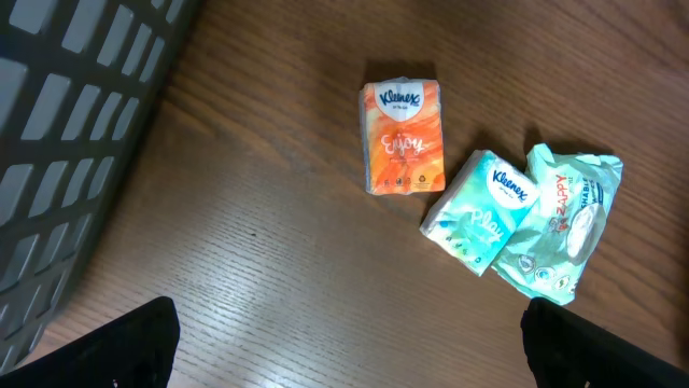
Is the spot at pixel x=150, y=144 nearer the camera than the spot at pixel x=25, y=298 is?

No.

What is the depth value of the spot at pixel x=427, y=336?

About 27.7 cm.

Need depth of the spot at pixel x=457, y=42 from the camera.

About 25.6 cm.

